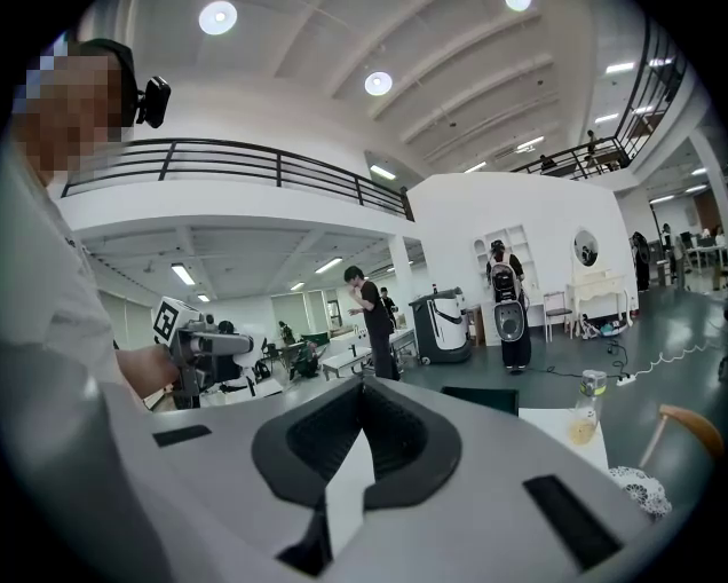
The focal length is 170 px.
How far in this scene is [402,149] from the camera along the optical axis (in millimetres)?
4384

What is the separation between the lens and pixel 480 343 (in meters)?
2.509

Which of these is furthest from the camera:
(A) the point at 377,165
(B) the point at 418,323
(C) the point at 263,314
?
(C) the point at 263,314

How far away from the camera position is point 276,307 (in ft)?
19.706

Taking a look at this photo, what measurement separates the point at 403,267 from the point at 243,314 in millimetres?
5625

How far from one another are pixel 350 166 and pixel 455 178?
2128 millimetres

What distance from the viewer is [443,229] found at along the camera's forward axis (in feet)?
10.662

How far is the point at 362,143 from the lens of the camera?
337.1 centimetres

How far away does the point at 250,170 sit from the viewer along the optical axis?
1.838m

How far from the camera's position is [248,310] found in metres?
5.509

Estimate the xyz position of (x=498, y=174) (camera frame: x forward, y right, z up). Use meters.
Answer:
(2.279, 2.392, 2.096)

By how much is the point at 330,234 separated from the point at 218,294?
4.611 meters

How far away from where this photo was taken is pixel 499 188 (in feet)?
7.599

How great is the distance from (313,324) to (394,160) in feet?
19.826

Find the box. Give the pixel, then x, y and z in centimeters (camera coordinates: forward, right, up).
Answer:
(481, 399), at (41.2, 35.5, -32.5)

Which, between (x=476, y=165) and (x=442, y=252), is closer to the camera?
(x=442, y=252)

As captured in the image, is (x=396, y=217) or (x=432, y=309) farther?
(x=396, y=217)

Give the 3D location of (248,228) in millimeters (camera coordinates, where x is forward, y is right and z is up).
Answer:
(2180, -1676, 923)
